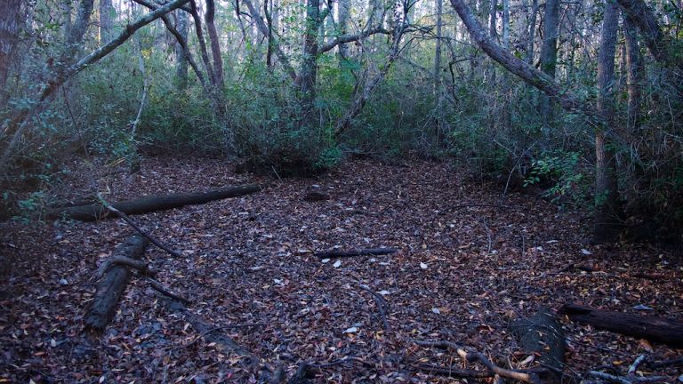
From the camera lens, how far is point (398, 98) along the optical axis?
10.2 metres

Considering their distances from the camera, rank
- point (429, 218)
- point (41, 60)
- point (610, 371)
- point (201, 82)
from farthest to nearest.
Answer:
point (201, 82)
point (429, 218)
point (41, 60)
point (610, 371)

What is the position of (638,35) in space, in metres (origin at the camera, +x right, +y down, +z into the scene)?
(2.95, -1.56, 5.12)

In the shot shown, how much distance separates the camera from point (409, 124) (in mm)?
10367

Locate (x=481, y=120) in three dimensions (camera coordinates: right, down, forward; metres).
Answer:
(2.09, -1.07, 7.69)

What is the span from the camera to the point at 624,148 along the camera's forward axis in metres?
4.84

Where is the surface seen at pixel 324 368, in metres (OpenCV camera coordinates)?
(-0.12, 1.27, 3.71)

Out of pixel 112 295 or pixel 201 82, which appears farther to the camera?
pixel 201 82

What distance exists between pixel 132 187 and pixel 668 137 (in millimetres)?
6341

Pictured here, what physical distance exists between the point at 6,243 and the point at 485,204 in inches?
226

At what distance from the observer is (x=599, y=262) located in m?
5.25

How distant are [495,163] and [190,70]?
257 inches

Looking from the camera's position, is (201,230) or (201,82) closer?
(201,230)

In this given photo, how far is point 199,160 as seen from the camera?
29.5ft

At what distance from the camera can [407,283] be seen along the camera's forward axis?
5094 millimetres

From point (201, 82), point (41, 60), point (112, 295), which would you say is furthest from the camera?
point (201, 82)

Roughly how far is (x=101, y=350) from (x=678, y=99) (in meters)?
5.27

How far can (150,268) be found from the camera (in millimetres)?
4879

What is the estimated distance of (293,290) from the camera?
4922 mm

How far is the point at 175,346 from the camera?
3.92 metres

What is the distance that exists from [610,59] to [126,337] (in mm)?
5292

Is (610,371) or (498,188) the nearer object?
(610,371)

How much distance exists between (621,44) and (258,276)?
466 cm
